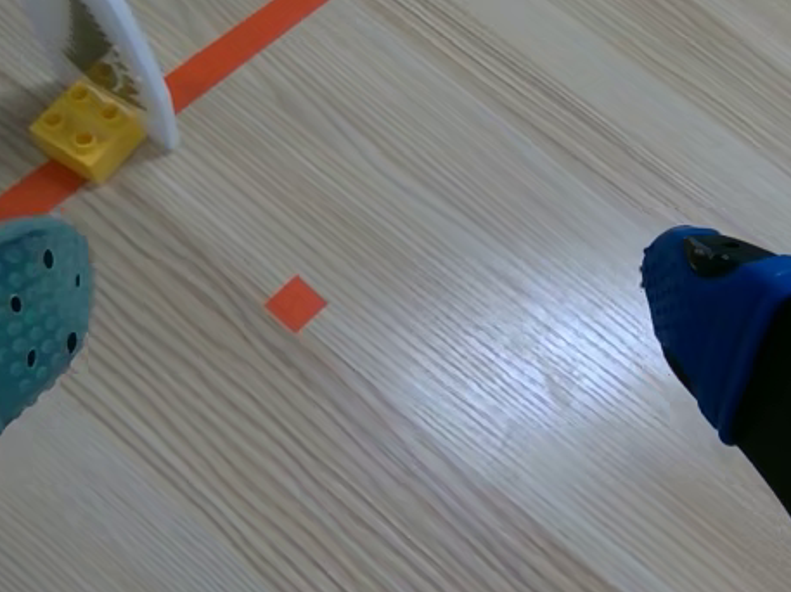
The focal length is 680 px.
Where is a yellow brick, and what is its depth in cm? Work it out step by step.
Position in the image: (87, 130)
Opposite edges: (56, 102), (122, 161)
Apparent span = sqrt((122 - 56)^2 + (161 - 102)^2) = 89 px
Real span: about 3.7 cm
Depth = focal length * real span / apparent span = 680 * 3.7 / 89 = 28.3 cm
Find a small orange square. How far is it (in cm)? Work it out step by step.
Position in the image: (295, 303)
Opposite edges: (278, 320), (310, 288)
Apparent span = sqrt((310 - 278)^2 + (320 - 288)^2) = 45 px
Real span: about 2.0 cm
Depth = focal length * real span / apparent span = 680 * 2.0 / 45 = 30.2 cm
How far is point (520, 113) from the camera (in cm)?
37.8
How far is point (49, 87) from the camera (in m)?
0.32
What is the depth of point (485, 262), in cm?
33.4
